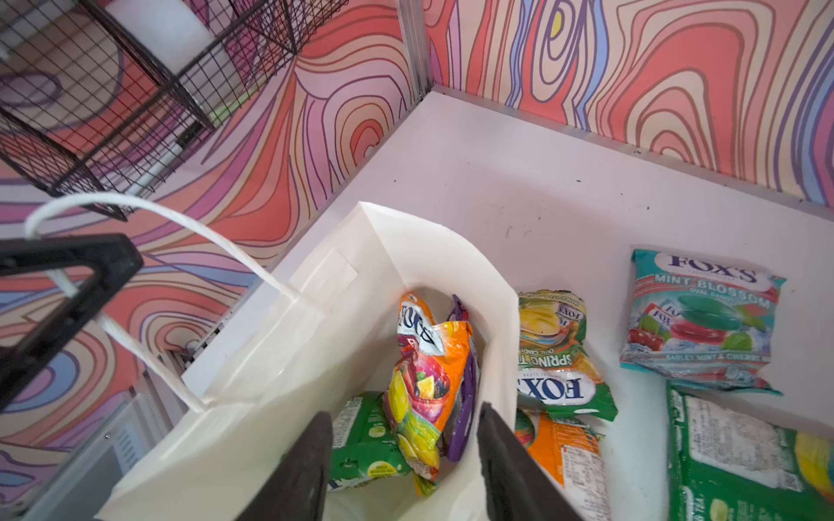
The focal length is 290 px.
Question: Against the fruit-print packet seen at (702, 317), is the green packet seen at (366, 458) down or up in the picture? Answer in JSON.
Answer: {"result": "down"}

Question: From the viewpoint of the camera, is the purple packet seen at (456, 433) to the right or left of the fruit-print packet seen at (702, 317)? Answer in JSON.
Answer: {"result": "left"}

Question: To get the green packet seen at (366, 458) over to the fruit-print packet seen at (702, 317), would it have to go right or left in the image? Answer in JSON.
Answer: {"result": "right"}

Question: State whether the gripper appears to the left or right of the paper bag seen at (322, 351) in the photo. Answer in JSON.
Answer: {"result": "right"}

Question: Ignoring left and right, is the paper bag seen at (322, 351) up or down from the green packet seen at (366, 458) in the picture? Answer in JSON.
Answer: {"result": "up"}

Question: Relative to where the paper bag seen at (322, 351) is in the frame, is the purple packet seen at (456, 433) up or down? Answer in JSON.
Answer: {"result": "down"}

